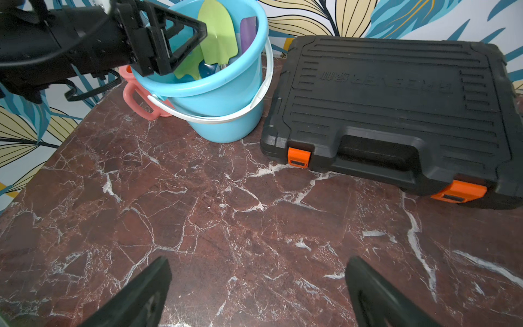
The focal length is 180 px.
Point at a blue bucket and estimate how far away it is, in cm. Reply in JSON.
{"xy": [218, 102], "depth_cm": 27.8}
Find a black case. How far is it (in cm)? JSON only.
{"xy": [400, 112], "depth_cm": 28.9}
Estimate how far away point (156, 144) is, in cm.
44.0
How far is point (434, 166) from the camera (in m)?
0.249
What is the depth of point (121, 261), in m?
0.336
